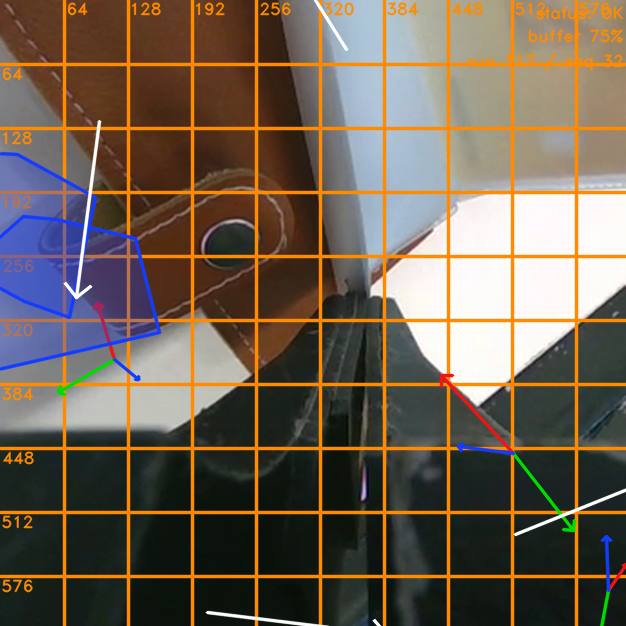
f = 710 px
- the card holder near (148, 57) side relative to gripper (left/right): Left.
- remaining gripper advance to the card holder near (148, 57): 1.2 centimetres.
